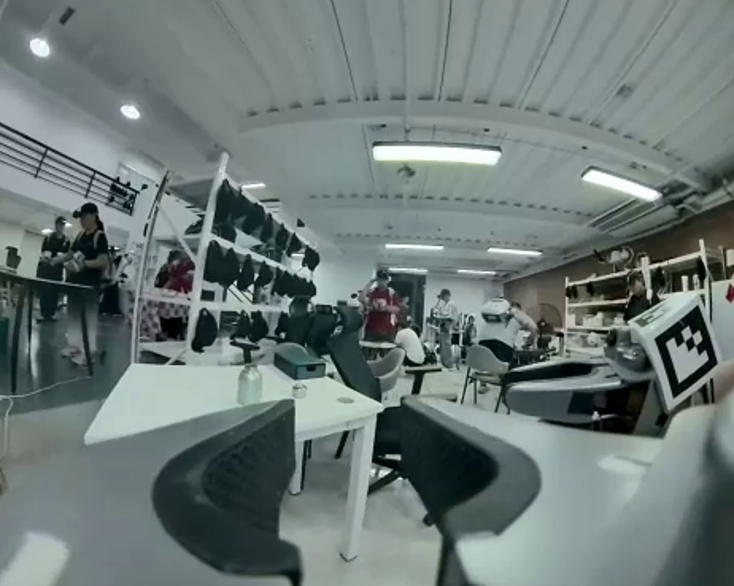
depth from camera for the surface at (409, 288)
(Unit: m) About 5.20 meters
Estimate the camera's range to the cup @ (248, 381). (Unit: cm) About 63 centimeters
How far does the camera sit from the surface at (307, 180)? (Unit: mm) About 3318 millimeters
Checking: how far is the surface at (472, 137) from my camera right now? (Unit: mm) About 2132 millimeters
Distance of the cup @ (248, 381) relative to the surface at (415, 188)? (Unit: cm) About 348 centimeters
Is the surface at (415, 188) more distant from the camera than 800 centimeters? No
